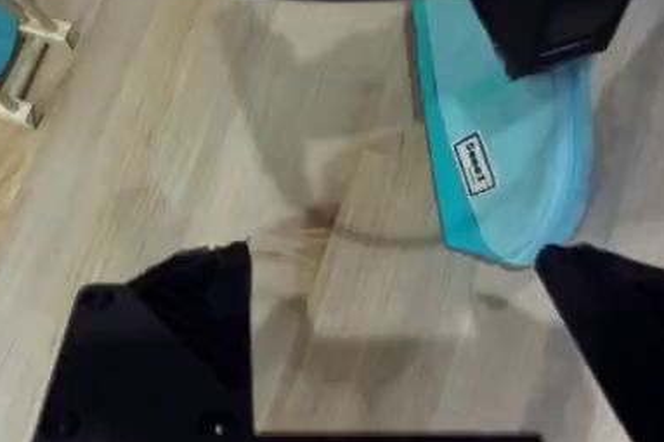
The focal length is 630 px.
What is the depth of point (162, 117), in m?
0.451
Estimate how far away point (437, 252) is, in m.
0.387
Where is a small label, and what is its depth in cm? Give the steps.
Pixel: (472, 156)
Edge pixels: (465, 137), (483, 192)
Span in the image = sqrt((483 - 465)**2 + (192 - 137)**2) = 58 px
Real span ~ 3.2 cm
Depth = focal length * real span / span in the image = 630 * 3.2 / 58 = 34.8 cm
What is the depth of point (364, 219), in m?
0.402
